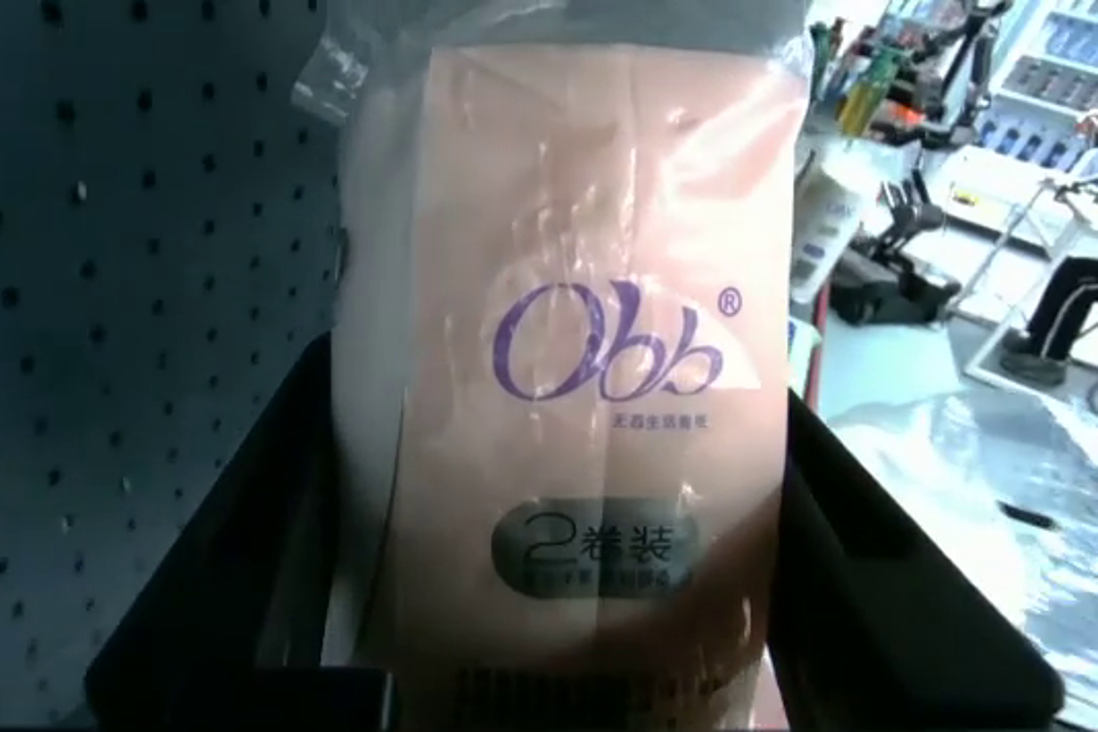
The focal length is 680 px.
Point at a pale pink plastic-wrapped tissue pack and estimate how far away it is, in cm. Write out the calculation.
Pixel: (560, 389)
Endpoints: (334, 366), (786, 366)
Apparent size = 786 − 334 = 452 px
Actual size ≈ 6.2 cm
Distance = focal length × actual size ÷ apparent size = 680 × 6.2 ÷ 452 = 9.3 cm
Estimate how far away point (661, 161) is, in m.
0.085
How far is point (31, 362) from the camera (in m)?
0.223
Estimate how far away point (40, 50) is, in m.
0.184
